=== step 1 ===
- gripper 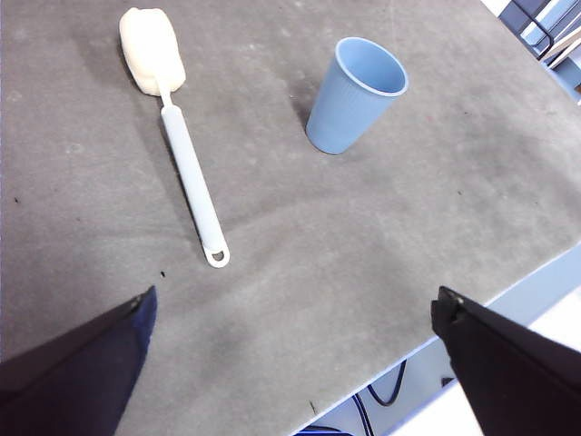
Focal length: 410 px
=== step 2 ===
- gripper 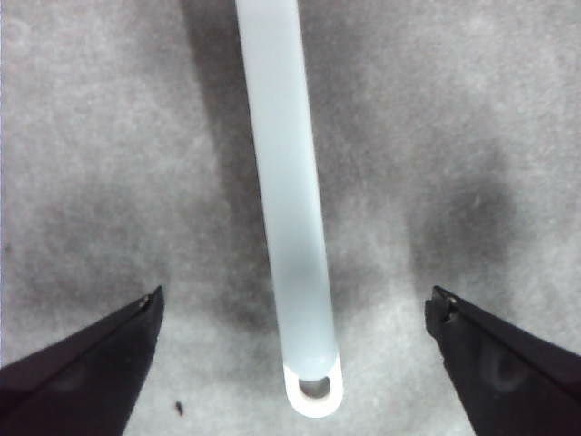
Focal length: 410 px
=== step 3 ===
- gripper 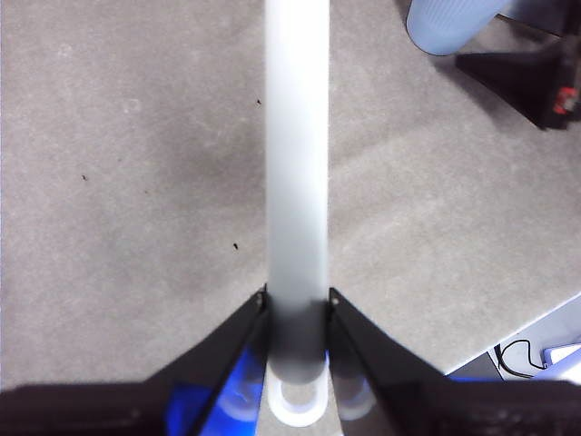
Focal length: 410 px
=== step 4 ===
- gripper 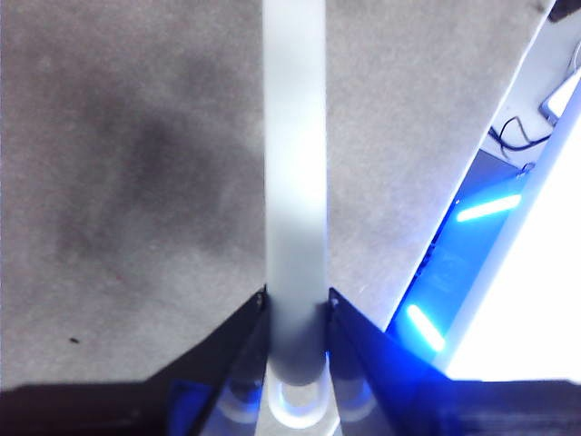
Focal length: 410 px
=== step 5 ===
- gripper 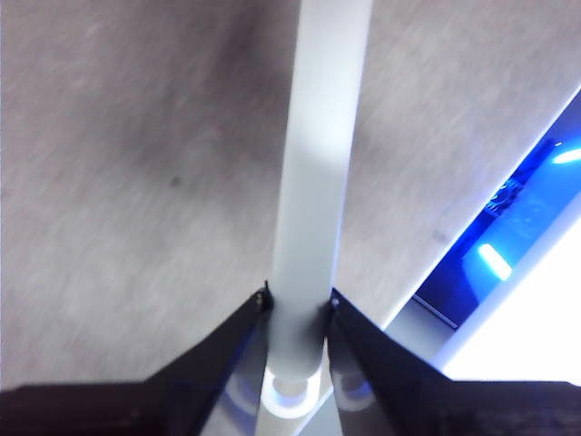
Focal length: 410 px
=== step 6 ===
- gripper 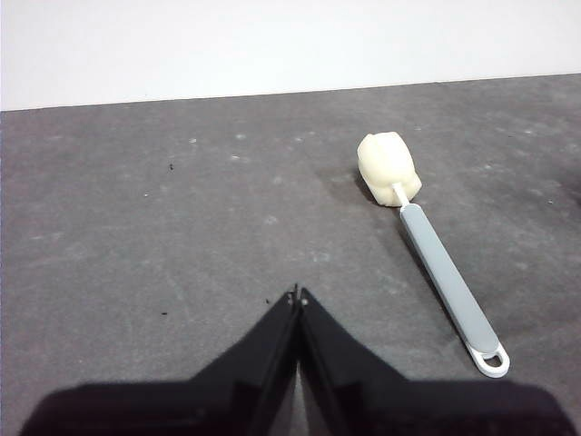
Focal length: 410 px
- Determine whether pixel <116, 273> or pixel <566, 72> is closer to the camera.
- Pixel <116, 273>
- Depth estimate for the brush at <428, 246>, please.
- 32.1 centimeters
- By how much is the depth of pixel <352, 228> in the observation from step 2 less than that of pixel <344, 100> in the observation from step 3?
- 19.8 centimeters
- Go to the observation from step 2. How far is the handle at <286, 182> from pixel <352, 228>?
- 3.3 centimeters
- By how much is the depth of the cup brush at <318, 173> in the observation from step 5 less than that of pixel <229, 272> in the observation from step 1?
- 24.3 centimeters
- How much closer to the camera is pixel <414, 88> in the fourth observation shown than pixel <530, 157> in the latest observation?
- 28.2 centimeters
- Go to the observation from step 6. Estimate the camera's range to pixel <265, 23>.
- 67.5 centimeters
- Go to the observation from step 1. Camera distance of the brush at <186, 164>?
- 36.9 centimeters
